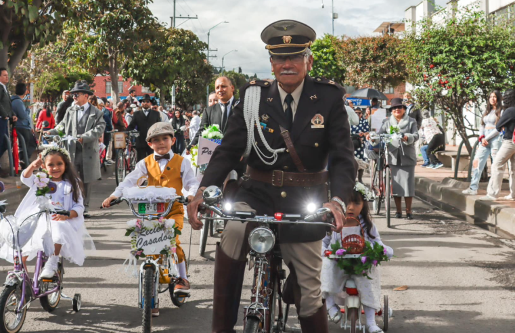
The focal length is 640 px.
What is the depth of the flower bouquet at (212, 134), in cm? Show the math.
Edge pixels: (202, 130), (222, 138)
Physical size ≈ 27.0 cm
Apparent size = sqrt((222 - 202)^2 + (138 - 130)^2) = 22 px
Depth = focal length * physical size / apparent size = 640 * 27.0 / 22 = 785.5 cm
